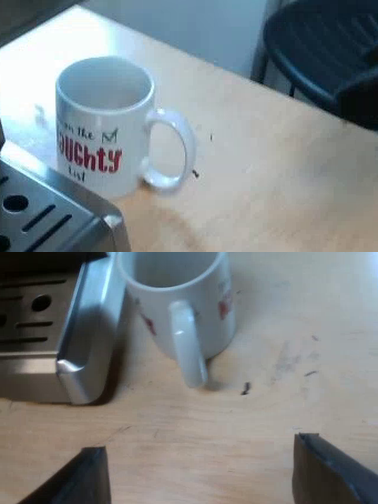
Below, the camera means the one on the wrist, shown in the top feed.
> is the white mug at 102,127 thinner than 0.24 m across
Yes.
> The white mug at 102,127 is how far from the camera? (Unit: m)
0.517 m.
